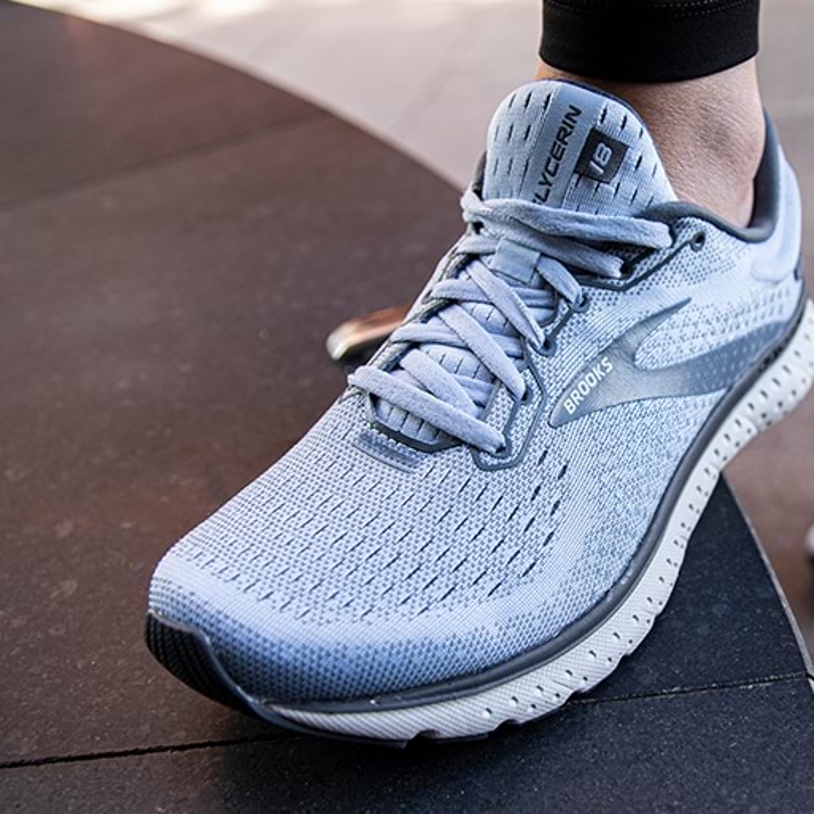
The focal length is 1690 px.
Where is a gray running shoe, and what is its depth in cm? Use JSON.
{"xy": [506, 450], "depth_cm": 61.8}
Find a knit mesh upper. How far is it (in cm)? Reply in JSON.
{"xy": [466, 512], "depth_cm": 60.1}
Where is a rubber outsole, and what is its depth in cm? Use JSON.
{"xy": [581, 654], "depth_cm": 60.8}
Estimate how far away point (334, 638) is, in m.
0.558
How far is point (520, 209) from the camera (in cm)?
63.7
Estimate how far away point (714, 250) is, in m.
0.674
